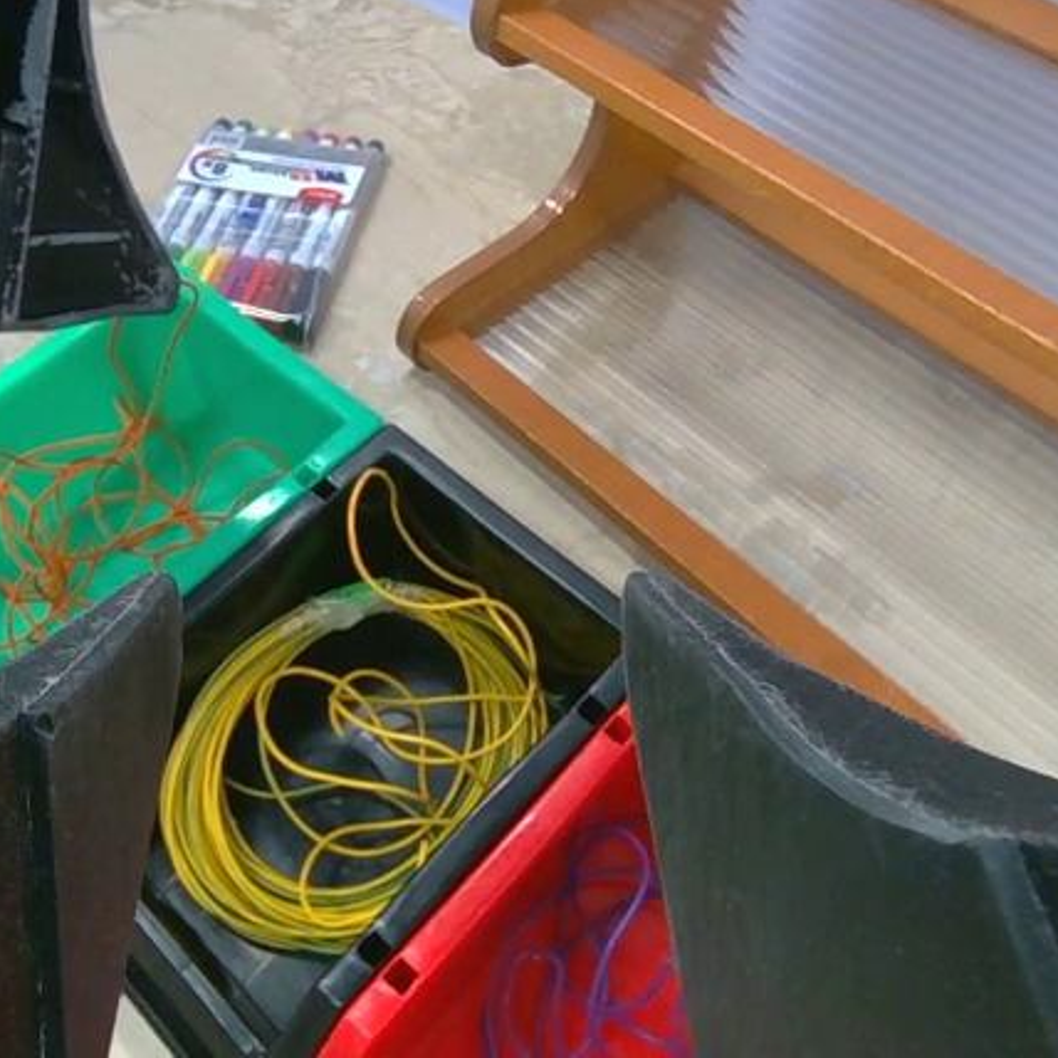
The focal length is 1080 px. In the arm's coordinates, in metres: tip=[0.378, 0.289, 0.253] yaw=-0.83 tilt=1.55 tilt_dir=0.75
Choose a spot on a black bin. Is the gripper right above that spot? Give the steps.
Black bin: at (233, 997)
Spot straight below the gripper: (429, 915)
Gap right in the image ≈ -0.061 m
Gap up in the image ≈ -0.007 m
Image right, in the arm's axes = (cos(yaw), sin(yaw)) = (cos(-0.83), sin(-0.83)) = (0.675, -0.738)
Image up, in the arm's axes = (-sin(yaw), cos(yaw)) = (0.738, 0.675)
Move = gap right · image right + gap up · image up = -0.061 · (0.675, -0.738) + (-0.007) · (0.738, 0.675) = (-0.046, 0.040) m
Target = tip + move = (0.378, 0.289) + (-0.046, 0.040) = (0.332, 0.329) m
Distance to move = √((-0.046)² + 0.040²) = 0.061 m
Lined up (within 0.02 m)? 0.061 ≥ 0.02, so no
